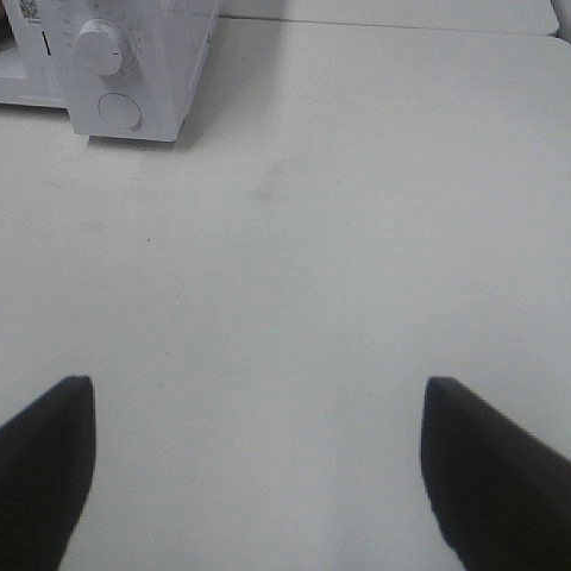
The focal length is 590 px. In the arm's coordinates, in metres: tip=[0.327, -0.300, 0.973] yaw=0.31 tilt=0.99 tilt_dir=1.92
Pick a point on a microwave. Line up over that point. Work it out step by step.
Microwave: at (115, 62)
Spot straight below the gripper: below the image
Error right in the image ~ -0.109 m
Error up in the image ~ 0.337 m
Image right, in the arm's axes = (cos(yaw), sin(yaw)) = (cos(0.31), sin(0.31)) = (0.952, 0.305)
Image up, in the arm's axes = (-sin(yaw), cos(yaw)) = (-0.305, 0.952)
Move = error right * image right + error up * image up = -0.109 * (0.952, 0.305) + 0.337 * (-0.305, 0.952) = (-0.207, 0.288) m
Target = tip + move = (0.327, -0.300) + (-0.207, 0.288) = (0.120, -0.012) m
Length of the move = sqrt((-0.207)**2 + 0.288**2) = 0.355 m
Already lined up (within 0.02 m)? 0.355 >= 0.02, so no
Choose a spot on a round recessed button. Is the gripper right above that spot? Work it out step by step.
Round recessed button: at (119, 110)
Spot straight below the gripper: below the image
Error right in the image ~ -0.122 m
Error up in the image ~ 0.351 m
Image right, in the arm's axes = (cos(yaw), sin(yaw)) = (cos(0.31), sin(0.31)) = (0.952, 0.305)
Image up, in the arm's axes = (-sin(yaw), cos(yaw)) = (-0.305, 0.952)
Move = error right * image right + error up * image up = -0.122 * (0.952, 0.305) + 0.351 * (-0.305, 0.952) = (-0.223, 0.297) m
Target = tip + move = (0.327, -0.300) + (-0.223, 0.297) = (0.104, -0.003) m
Length of the move = sqrt((-0.223)**2 + 0.297**2) = 0.371 m
Lined up (within 0.02 m)? 0.371 >= 0.02, so no
